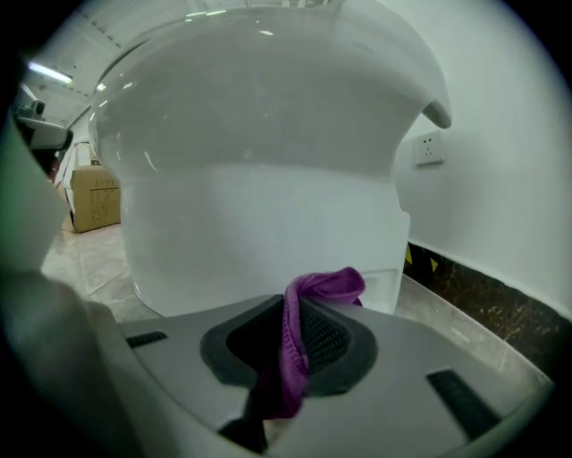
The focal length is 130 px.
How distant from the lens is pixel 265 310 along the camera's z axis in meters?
0.079

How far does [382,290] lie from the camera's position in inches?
7.59

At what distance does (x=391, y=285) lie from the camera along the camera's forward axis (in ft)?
0.637

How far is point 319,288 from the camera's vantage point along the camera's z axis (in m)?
0.105

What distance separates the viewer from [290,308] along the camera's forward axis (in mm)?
91
